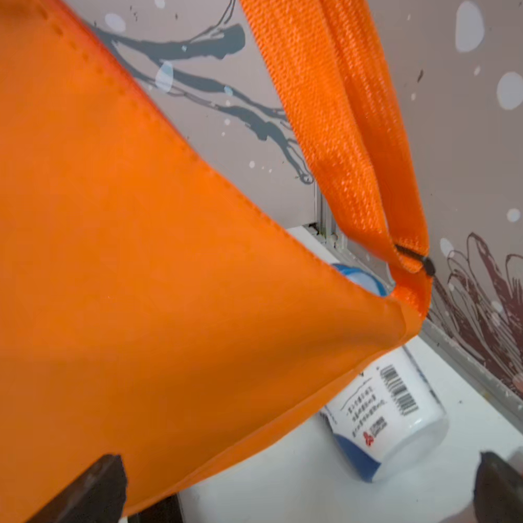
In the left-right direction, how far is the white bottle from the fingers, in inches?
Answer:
2.0 to the right
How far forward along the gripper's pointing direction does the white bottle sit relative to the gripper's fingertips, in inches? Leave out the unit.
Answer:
3.0
